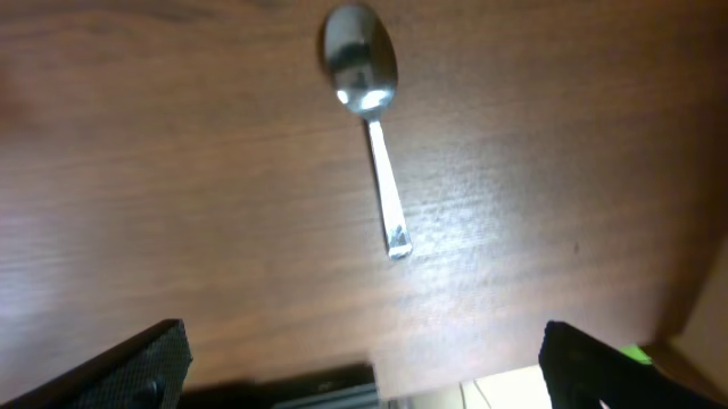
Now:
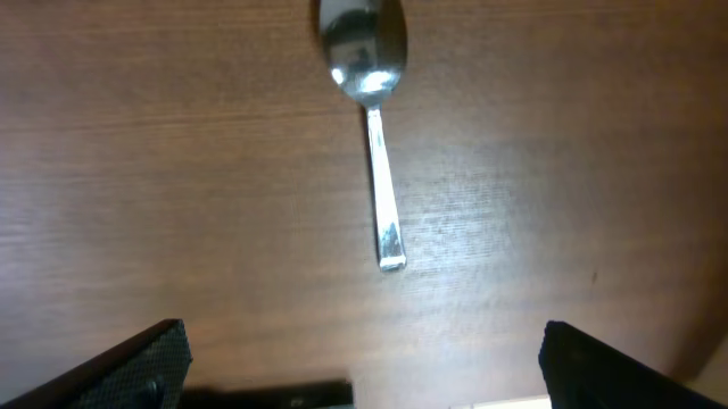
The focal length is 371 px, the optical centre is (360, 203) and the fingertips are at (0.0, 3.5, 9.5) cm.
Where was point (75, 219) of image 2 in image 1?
[106, 236]
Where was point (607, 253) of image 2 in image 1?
[585, 227]
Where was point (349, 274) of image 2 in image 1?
[362, 264]
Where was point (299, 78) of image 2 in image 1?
[311, 102]
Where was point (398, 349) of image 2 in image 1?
[411, 329]
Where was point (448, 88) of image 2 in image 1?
[433, 98]
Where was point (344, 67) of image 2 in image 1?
[347, 90]
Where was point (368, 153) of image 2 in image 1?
[372, 158]
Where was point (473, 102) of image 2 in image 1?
[455, 108]
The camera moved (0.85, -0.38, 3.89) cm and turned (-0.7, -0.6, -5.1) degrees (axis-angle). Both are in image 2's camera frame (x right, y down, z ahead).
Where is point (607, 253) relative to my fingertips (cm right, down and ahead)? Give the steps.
In image 1: (585, 227)
Lens distortion: small
Corrected for the turn = (585, 227) rotated by (0.7, 0.6, 5.1) degrees = (587, 243)
Shift in x = 587 − 607 = -20 px
Pixels from centre = 587 − 360 = 227 px
Depth = (focal length × move right − pixels from centre × move ahead) / shift = (371 × 0.85 − 227 × 3.89) / (-20) = (315.35 − 883.03) / (-20) = -567.68 / (-20) = 28.4 cm
Right of the camera ≈ 19.2 cm
Down from the camera ≈ 4.0 cm
From the fingertips = (right, down, depth) − fingertips = (19.2, 4.0, 28.4) − (0.0, 3.5, 9.5) = (19.2, 0.5, 18.9) cm
Between the fingers? no
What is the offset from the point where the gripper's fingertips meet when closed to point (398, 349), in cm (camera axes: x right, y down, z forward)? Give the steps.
In image 1: (411, 329)
Lens distortion: small
Corrected for the turn = (411, 329) rotated by (0.7, 0.6, 5.1) degrees = (404, 328)
Shift in y = 328 − 349 = -21 px
Pixels from centre = 328 − 203 = 125 px
Depth = (focal length × move down − pixels from centre × move ahead) / shift = (371 × (-0.38) − 125 × 3.89) / (-21) = (-140.98 − 486.25) / (-21) = -627.23 / (-21) = 29.9 cm
Right of the camera = (x − centre x) × depth / focal length = (398 − 360) × 29.9 / 371 = 3.1 cm
Down from the camera = (y − centre y) × depth / focal length = (349 − 203) × 29.9 / 371 = 11.8 cm
From the fingertips = (right, down, depth) − fingertips = (3.1, 11.8, 29.9) − (0.0, 3.5, 9.5) = (3.1, 8.3, 20.4) cm
Between the fingers? no
